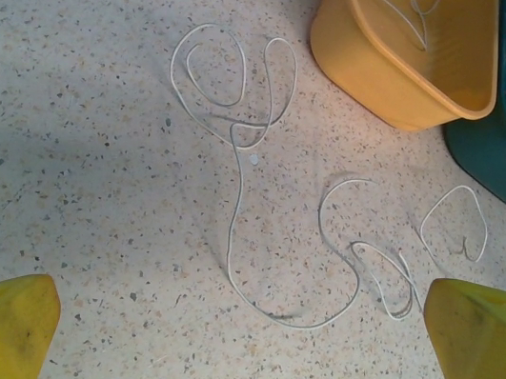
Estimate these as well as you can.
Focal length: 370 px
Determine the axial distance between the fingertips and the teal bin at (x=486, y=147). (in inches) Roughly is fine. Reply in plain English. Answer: The axial distance from the jaws to the teal bin at (x=486, y=147) is 9 in.
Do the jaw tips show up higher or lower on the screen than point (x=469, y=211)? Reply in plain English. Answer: The jaw tips are lower in the 2D image.
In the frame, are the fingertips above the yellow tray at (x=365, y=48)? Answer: No.
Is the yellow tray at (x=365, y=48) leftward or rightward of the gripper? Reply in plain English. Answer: From the hand's current position, the yellow tray at (x=365, y=48) is to the right.
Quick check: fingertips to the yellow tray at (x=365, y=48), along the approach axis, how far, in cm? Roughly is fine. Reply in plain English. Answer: Projected onto the approach axis, the distance from the fingertips to the yellow tray at (x=365, y=48) comes to 20 cm.
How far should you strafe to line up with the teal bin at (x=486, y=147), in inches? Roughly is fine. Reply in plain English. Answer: The TCP must translate sideways to align with the teal bin at (x=486, y=147), by 8 in right.
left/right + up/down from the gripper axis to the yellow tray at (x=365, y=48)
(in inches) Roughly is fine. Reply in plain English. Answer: The sideways and vertical offset from the gripper's axis to the yellow tray at (x=365, y=48) is 3 in right and 1 in up.
